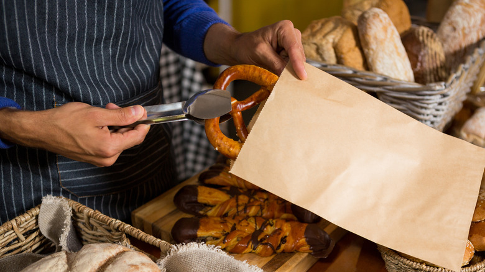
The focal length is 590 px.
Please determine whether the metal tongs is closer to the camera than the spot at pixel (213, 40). yes
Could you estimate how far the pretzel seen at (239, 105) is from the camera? 793 mm
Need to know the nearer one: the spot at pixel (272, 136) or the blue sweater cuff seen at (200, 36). the spot at pixel (272, 136)
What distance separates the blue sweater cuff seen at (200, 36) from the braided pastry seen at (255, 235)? 369 mm
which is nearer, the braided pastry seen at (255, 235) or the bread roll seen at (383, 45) the braided pastry
